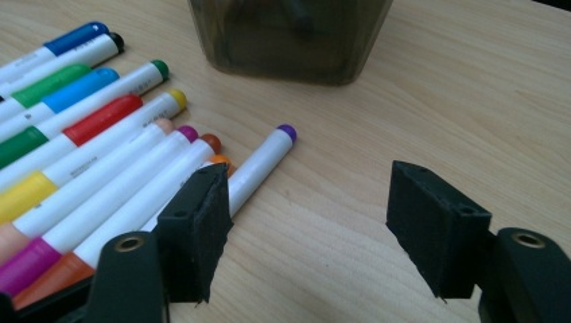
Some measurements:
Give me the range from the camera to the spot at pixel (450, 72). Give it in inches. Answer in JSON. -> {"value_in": 9.6}
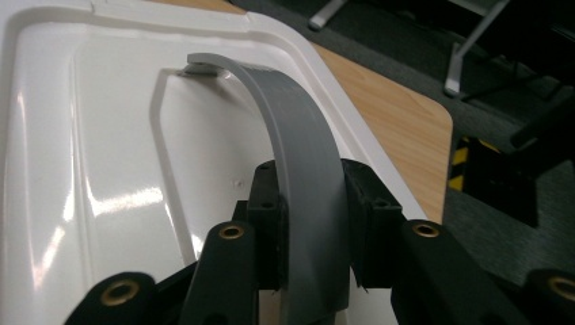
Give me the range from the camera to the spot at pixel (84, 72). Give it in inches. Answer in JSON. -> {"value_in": 8.7}
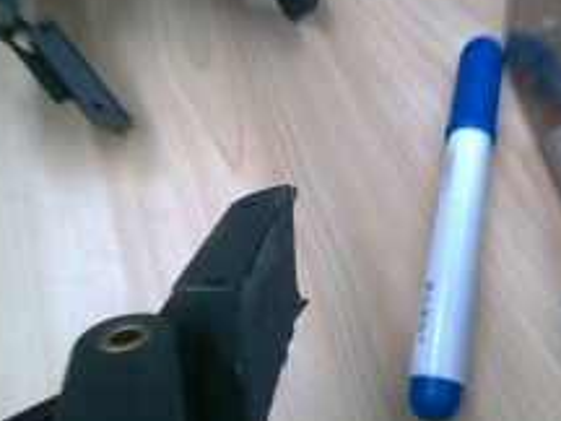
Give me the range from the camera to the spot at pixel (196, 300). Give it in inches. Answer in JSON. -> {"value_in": 2.9}
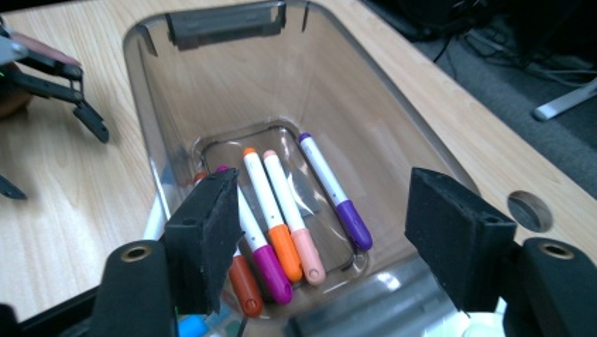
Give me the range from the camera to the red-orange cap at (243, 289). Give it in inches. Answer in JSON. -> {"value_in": 9.2}
